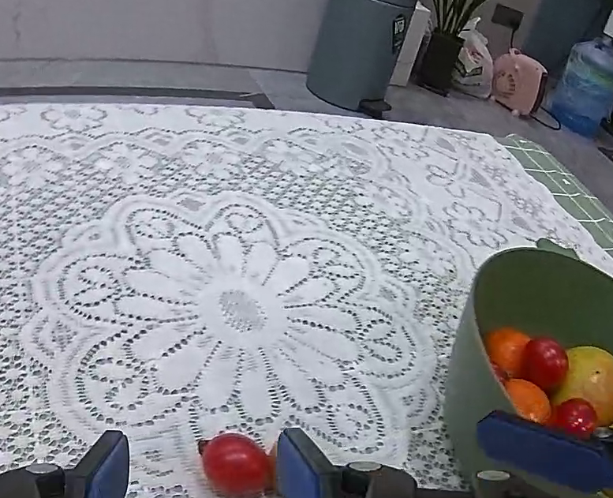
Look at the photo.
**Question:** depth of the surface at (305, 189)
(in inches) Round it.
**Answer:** Approx. 20in

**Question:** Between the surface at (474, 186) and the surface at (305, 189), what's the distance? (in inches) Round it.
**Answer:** Approx. 8in

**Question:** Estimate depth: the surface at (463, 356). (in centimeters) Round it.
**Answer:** Approx. 29cm

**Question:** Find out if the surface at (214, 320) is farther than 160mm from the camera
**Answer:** Yes

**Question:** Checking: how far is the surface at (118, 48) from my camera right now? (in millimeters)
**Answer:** Approx. 1589mm

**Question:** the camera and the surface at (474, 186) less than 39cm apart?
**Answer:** No

